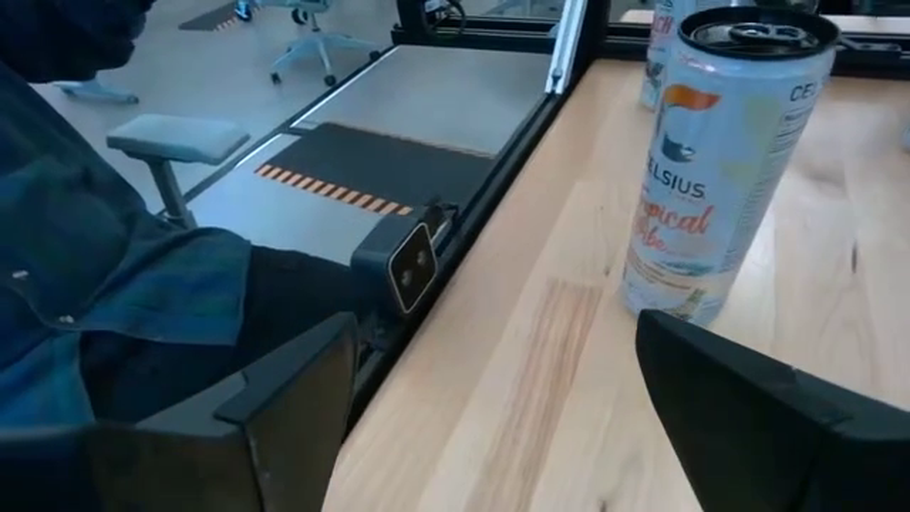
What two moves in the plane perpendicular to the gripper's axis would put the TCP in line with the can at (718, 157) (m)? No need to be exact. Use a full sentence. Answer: The alignment correction needed for the can at (718, 157) in the end effector's frame is 0.10 m to the right and 0.03 m up.
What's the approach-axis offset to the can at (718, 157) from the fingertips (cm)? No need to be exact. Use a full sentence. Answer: In the gripper's forward direction, the gap from the tips to the can at (718, 157) measures 9 cm.
